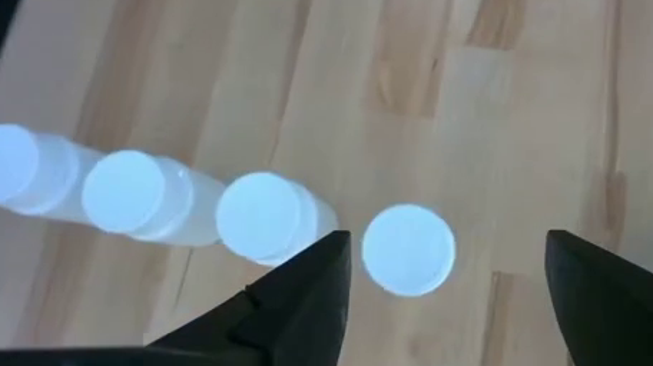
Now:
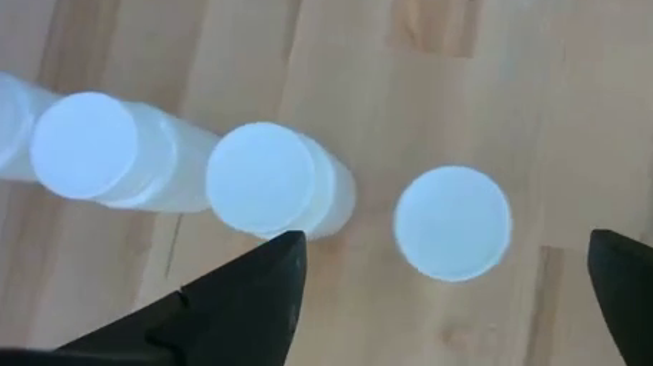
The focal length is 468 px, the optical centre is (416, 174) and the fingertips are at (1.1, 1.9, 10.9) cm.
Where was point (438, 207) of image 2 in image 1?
[396, 237]
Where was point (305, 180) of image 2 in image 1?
[293, 217]
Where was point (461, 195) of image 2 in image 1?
[412, 227]
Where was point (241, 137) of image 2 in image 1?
[244, 185]
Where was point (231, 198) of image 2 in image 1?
[239, 229]
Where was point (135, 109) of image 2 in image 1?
[163, 163]
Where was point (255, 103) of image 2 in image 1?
[255, 155]
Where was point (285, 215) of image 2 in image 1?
[279, 245]
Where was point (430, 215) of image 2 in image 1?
[390, 243]
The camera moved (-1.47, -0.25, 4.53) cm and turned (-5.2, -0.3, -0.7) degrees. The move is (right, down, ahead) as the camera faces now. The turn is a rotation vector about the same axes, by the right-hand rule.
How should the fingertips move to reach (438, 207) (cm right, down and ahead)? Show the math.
Same point in image 1: (396, 237)
Lens distortion: small
Corrected for the turn = (396, 237) rotated by (5.2, 0.3, 0.7) degrees = (398, 194)
Parallax in x = 398 - 438 = -40 px
Pixels from centre = 398 - 416 = -18 px
Depth = (focal length * move right - pixels from centre * move ahead) / parallax = (468 * (-1.47) - (-18) * 4.53) / (-40) = (-687.96 - (-81.54)) / (-40) = -606.42 / (-40) = 15.2 cm
Right of the camera = (x - centre x) * depth / focal length = (438 - 416) * 15.2 / 468 = 0.7 cm
Down from the camera = (y - centre y) * depth / focal length = (207 - 174) * 15.2 / 468 = 1.1 cm
Offset = (right, down, depth) - fingertips = (0.7, 1.1, 15.2) - (1.1, 1.9, 10.9) = (-0.4, -0.8, 4.3) cm
Between the fingers? no
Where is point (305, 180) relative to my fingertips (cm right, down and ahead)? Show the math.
Same point in image 1: (293, 217)
Lens distortion: small
Corrected for the turn = (293, 217) rotated by (5.2, 0.3, 0.7) degrees = (296, 173)
Parallax in x = 296 - 305 = -9 px, too small to triangulate
Estimated depth ~ 14.8 cm
Right of the camera = (x - centre x) * depth / focal length = (305 - 416) * 14.8 / 468 = -3.5 cm
Down from the camera = (y - centre y) * depth / focal length = (180 - 174) * 14.8 / 468 = 0.2 cm
Offset = (right, down, depth) - fingertips = (-3.5, 0.2, 14.8) - (1.1, 1.9, 10.9) = (-4.6, -1.7, 3.9) cm
Between the fingers? no
